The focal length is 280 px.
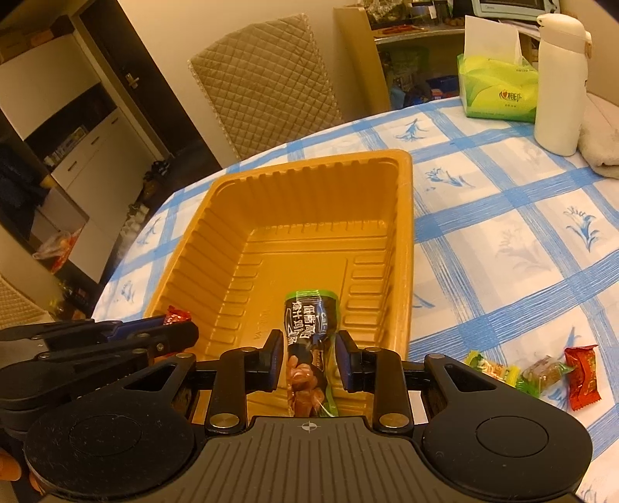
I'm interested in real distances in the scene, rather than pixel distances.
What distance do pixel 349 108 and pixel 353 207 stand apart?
41.77 inches

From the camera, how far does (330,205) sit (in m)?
0.286

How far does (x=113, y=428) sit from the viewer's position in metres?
0.045

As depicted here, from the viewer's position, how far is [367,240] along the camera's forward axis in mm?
271

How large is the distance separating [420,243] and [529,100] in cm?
29.5

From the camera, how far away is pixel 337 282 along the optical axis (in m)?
0.255

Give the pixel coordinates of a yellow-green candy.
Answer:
[493,372]

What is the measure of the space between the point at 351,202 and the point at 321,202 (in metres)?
0.031

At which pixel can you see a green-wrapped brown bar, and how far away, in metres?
(544, 373), 0.134 metres

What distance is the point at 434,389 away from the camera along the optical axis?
0.240 feet

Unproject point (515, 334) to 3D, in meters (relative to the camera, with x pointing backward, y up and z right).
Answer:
(-0.173, -0.051, 0.155)

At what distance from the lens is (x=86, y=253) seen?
1.617 metres

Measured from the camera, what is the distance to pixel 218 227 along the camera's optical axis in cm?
29.6

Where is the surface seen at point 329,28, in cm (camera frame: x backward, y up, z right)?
(-83.4, 92.2, 7.8)

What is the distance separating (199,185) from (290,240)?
0.862 feet

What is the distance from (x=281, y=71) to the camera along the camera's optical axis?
0.813 m

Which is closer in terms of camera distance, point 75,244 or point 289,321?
point 289,321

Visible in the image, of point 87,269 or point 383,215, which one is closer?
point 383,215

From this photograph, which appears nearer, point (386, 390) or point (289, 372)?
point (386, 390)

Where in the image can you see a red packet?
[582,381]
